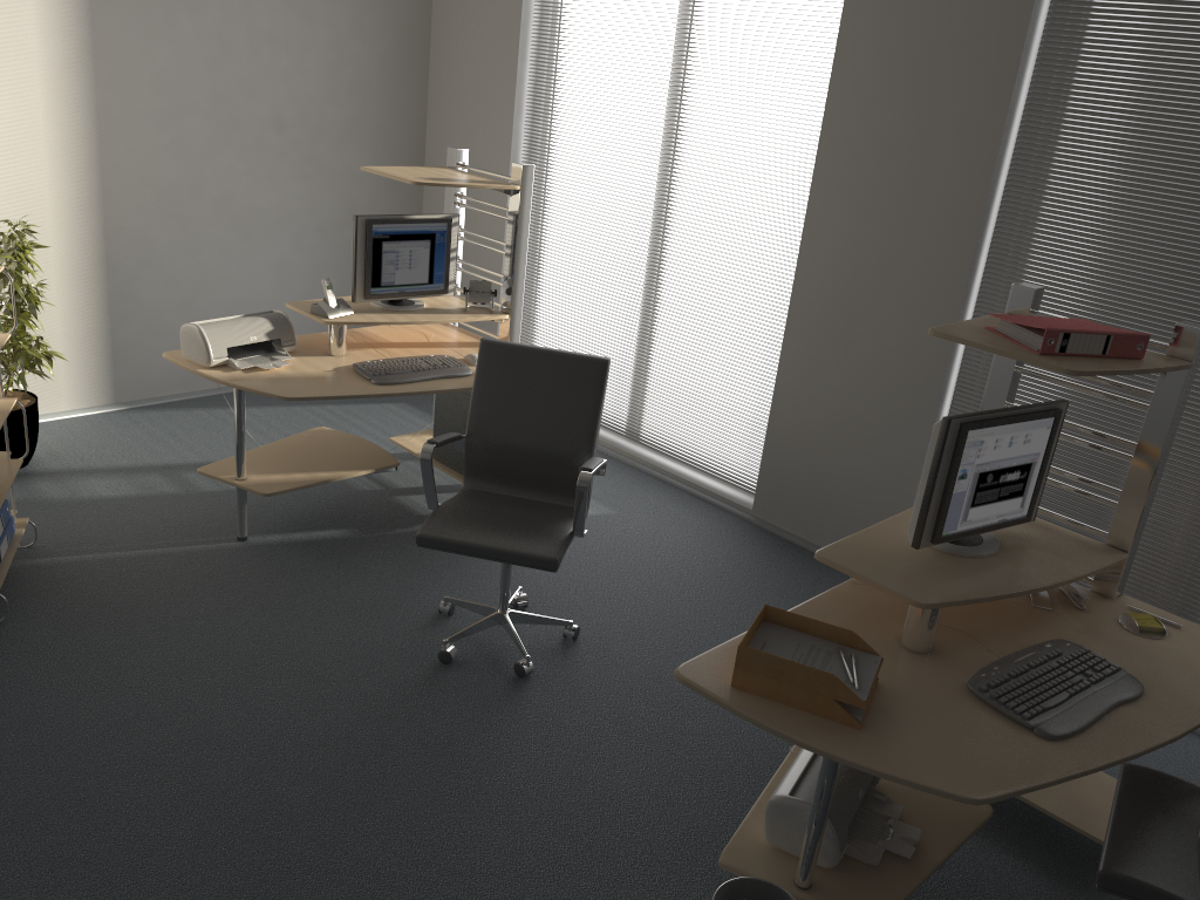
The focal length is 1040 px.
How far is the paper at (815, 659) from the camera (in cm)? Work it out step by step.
Opposite edges: (760, 626), (874, 679)
Physical size ≈ 30.0 cm
Size in pixels = √((874 − 760)² + (679 − 626)²) = 126 px
Depth = focal length × physical size ÷ size in pixels = 1040 × 30.0 ÷ 126 = 247.6 cm
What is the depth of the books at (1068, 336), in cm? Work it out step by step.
Opposite edges: (988, 328), (1148, 341)
Physical size ≈ 43.9 cm
Size in pixels = √((1148 − 988)² + (341 − 328)²) = 161 px
Depth = focal length × physical size ÷ size in pixels = 1040 × 43.9 ÷ 161 = 283.6 cm
